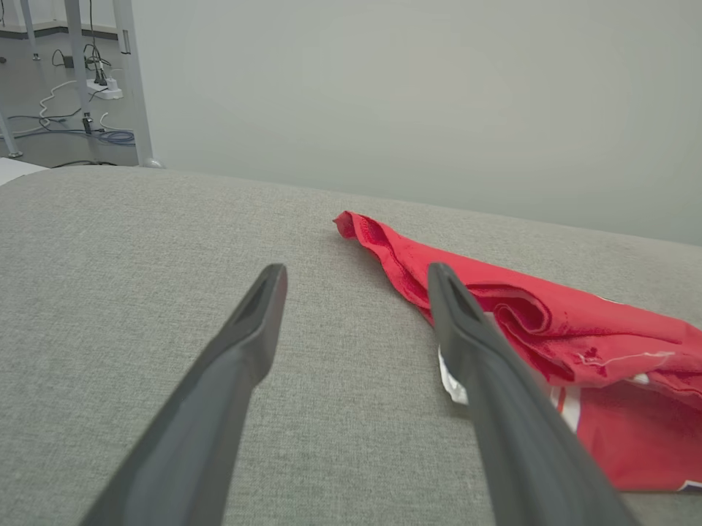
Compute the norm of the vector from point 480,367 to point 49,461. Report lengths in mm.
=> 201 mm
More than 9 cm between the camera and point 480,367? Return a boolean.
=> false
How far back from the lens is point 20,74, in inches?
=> 63.9 in
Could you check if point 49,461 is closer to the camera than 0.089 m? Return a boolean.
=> false
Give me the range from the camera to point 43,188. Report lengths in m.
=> 0.343 m
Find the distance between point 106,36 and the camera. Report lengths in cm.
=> 223.7 cm
